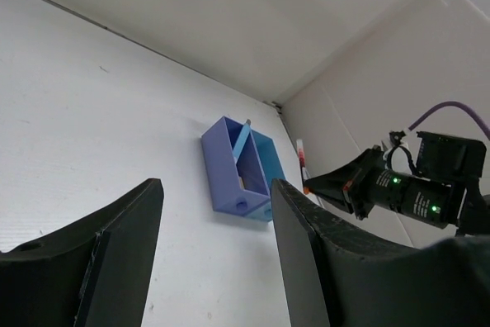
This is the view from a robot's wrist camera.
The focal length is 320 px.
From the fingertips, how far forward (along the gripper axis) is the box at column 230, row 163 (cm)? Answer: 25.1 cm.
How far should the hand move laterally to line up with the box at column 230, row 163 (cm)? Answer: Right 1.1 cm.
